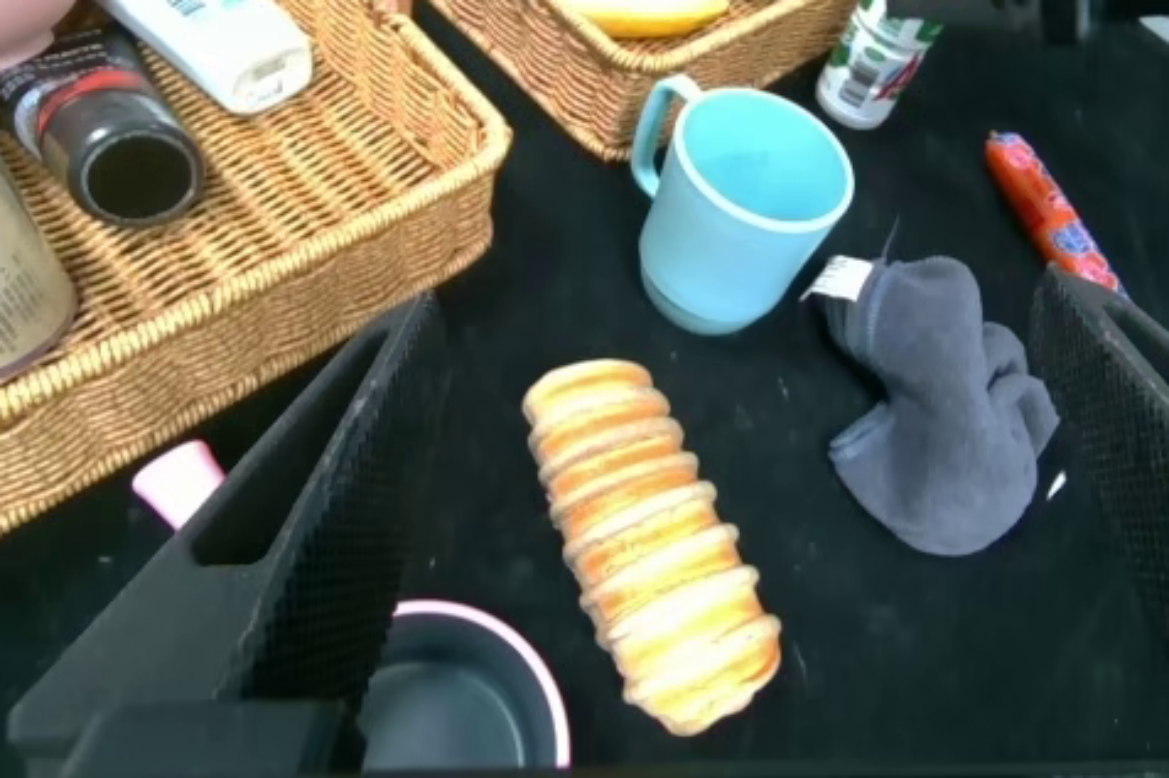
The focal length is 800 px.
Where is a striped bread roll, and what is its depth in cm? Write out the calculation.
Location: (686, 629)
Opposite edges: (564, 369), (727, 713)
Span in pixels = √((727 - 564)² + (713 - 369)²) = 381 px
True span ≈ 14.0 cm
Depth = focal length · true span / span in pixels = 800 · 14.0 / 381 = 29.4 cm
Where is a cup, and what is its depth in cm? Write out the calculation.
Location: (752, 187)
Opposite edges: (712, 333), (757, 91)
Span in pixels = √((757 - 712)² + (333 - 91)²) = 246 px
True span ≈ 11.2 cm
Depth = focal length · true span / span in pixels = 800 · 11.2 / 246 = 36.4 cm
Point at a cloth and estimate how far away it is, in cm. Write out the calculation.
Location: (932, 460)
Opposite edges: (860, 296), (1006, 532)
Span in pixels = √((1006 - 860)² + (532 - 296)²) = 278 px
True span ≈ 12.5 cm
Depth = focal length · true span / span in pixels = 800 · 12.5 / 278 = 36.0 cm
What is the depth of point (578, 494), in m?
0.296
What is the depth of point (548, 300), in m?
0.376
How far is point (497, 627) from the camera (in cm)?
24.5
